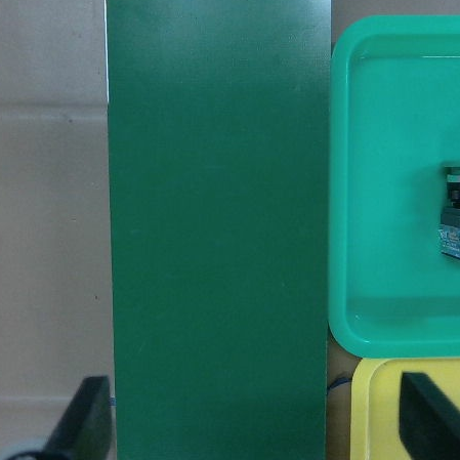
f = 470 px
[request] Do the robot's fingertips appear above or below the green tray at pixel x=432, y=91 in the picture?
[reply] below
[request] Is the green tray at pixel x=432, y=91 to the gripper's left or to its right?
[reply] right
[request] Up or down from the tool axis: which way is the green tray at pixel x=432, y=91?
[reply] up
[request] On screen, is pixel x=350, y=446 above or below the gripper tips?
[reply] below
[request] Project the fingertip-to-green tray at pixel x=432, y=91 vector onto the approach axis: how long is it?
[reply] 24.0 centimetres
